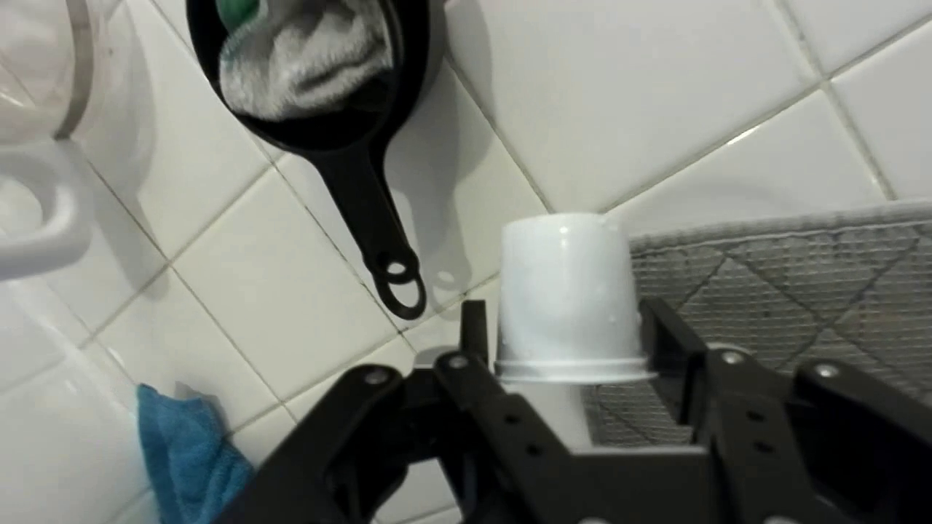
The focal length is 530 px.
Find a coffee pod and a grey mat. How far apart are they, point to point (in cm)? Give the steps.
Coffee pod: pixel (572, 299), depth ≈ 15.4 cm
Grey mat: pixel (786, 313), depth ≈ 21.9 cm
Difference in the image plane ≈ 10.0 cm
Depth difference = 21.9 − 15.4 = 6.5 cm
Distance = √(difference in the image plane² + depth difference²) = √(10.0² + 6.5²) = 11.9 cm
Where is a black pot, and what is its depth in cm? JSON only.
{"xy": [341, 138], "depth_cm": 19.6}
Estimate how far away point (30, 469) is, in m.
0.361
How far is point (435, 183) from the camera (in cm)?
25.7
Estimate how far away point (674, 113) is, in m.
0.213
